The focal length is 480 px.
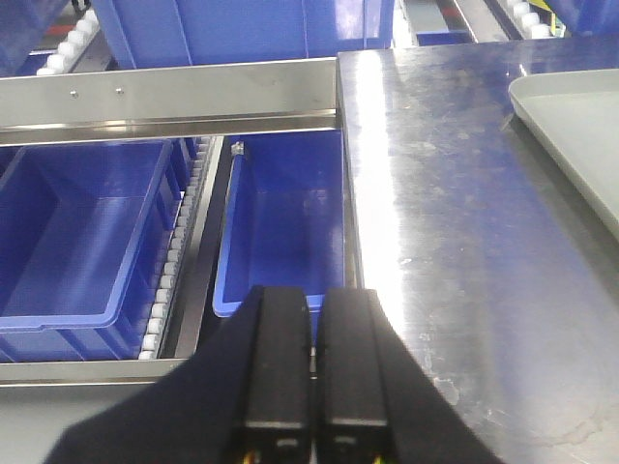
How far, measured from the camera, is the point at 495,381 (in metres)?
0.205

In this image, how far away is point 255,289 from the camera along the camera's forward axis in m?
0.116

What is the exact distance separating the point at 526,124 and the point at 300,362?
0.333 m

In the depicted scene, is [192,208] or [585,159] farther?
[192,208]

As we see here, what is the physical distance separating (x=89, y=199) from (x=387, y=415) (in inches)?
46.85

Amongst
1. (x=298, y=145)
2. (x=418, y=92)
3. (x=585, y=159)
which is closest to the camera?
(x=585, y=159)

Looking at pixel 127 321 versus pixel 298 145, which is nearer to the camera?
pixel 127 321

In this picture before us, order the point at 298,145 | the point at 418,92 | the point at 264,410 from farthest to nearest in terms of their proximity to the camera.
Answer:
the point at 298,145, the point at 418,92, the point at 264,410

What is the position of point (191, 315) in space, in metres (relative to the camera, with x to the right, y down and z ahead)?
(-0.201, 0.199, 0.908)

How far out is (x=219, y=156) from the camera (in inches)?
51.31

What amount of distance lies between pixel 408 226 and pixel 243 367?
217mm

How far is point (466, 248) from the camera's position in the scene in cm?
26.8

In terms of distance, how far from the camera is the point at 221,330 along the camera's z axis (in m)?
0.097

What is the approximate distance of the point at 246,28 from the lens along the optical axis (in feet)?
1.695

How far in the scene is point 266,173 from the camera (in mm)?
1122

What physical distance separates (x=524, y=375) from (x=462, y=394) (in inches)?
1.15

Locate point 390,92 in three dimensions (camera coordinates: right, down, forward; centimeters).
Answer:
(8.2, -10.5, 43.1)

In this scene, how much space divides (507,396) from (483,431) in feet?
0.058

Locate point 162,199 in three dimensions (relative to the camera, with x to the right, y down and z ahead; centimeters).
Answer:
(-28.5, -2.2, 100.7)

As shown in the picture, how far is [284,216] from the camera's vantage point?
3.605 feet

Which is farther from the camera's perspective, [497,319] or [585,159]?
[585,159]

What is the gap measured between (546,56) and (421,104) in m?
0.161

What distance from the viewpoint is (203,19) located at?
1.672 feet
